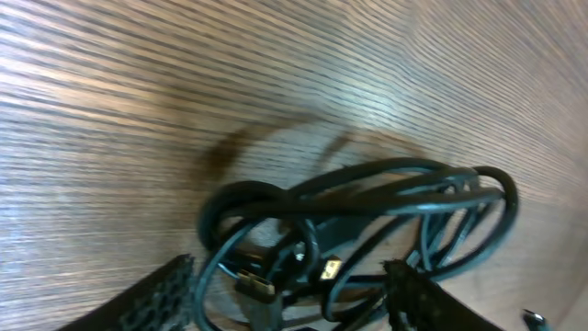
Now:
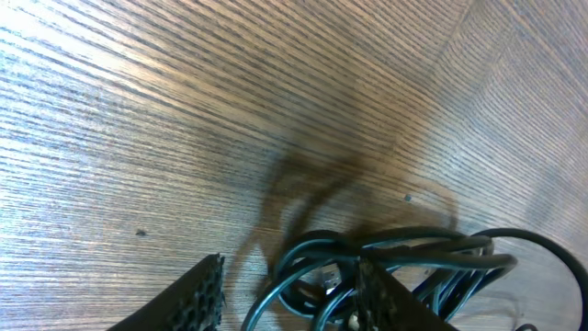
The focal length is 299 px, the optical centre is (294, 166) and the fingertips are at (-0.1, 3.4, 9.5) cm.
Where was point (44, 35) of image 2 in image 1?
out of view
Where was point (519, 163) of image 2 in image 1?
[471, 112]
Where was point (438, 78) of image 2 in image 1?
[353, 23]
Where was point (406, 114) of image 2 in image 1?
[321, 71]
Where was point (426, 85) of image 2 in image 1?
[339, 32]
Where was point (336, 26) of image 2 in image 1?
out of view
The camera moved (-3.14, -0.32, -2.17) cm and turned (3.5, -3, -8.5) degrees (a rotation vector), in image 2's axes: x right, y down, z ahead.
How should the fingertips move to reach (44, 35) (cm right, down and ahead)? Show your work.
Same point in image 1: out of view, so can't triangulate
Depth by eye: about 7.8 cm
Right of the camera = (x - centre x) * depth / focal length = (44 - 294) * 7.8 / 299 = -6.5 cm
Down from the camera = (y - centre y) * depth / focal length = (35 - 166) * 7.8 / 299 = -3.4 cm
Offset = (right, down, depth) - fingertips = (-6.5, -3.4, 7.8) - (-0.1, 3.4, 9.5) = (-6.4, -6.8, -1.7) cm
Between the fingers? no
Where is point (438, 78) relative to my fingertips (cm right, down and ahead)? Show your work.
Same point in image 1: (353, 23)
Lens distortion: small
Without the rotation = (353, 23) rotated by (-3.5, 3, 8.5) degrees = (387, 54)
Parallax in x = 387 - 438 = -51 px
Pixels from centre = 387 - 294 = 93 px
Depth = (focal length * move right - pixels from centre * move ahead) / parallax = (299 * (-3.14) - 93 * (-2.17)) / (-51) = (-938.86 - (-201.81)) / (-51) = -737.05 / (-51) = 14.5 cm
Right of the camera = (x - centre x) * depth / focal length = (438 - 294) * 14.5 / 299 = 7.0 cm
Down from the camera = (y - centre y) * depth / focal length = (78 - 166) * 14.5 / 299 = -4.3 cm
Offset = (right, down, depth) - fingertips = (7.0, -4.3, 14.5) - (-0.1, 3.4, 9.5) = (7.1, -7.7, 5.0) cm
Between the fingers? no
